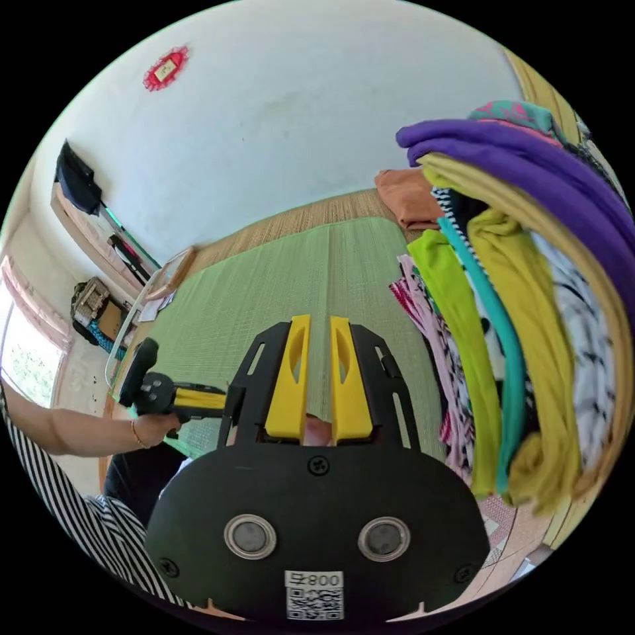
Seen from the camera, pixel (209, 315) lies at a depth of 0.690 m.
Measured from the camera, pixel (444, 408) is 0.274 m away.
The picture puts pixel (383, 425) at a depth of 0.061 m.
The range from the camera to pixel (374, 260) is 0.531 m.
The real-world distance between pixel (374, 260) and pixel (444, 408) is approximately 0.432 m.
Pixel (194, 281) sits 0.927 m from the camera.
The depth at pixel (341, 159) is 0.699 m.
